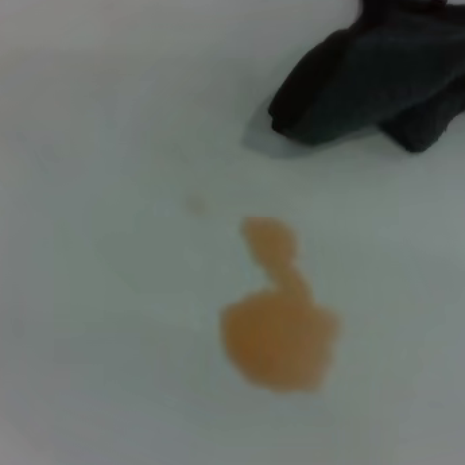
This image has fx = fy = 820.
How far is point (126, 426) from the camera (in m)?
0.249
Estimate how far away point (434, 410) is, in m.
0.270
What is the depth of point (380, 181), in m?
0.311
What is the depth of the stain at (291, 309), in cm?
28.2
